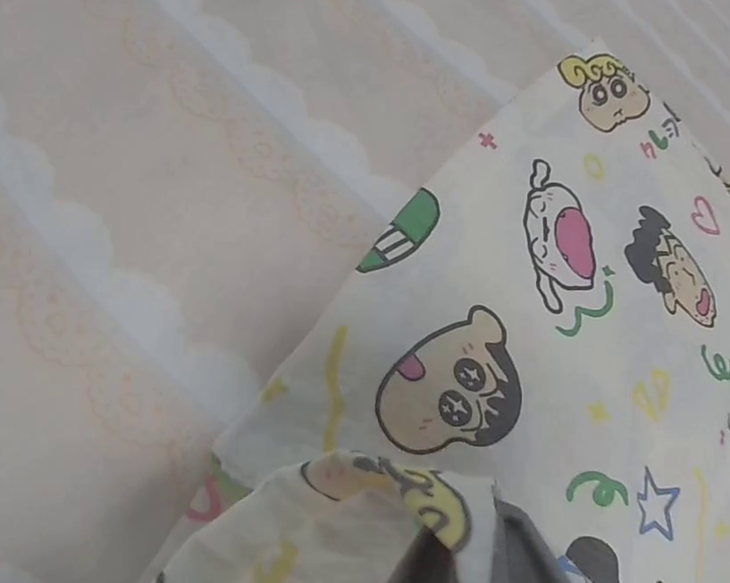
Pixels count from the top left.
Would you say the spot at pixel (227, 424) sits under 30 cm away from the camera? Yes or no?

Yes.

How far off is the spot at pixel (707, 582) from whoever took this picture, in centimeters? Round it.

13 cm.

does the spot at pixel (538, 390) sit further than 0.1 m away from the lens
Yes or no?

Yes.

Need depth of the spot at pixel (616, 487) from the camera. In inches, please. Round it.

5 in.

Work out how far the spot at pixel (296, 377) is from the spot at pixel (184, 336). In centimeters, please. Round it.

3 cm.

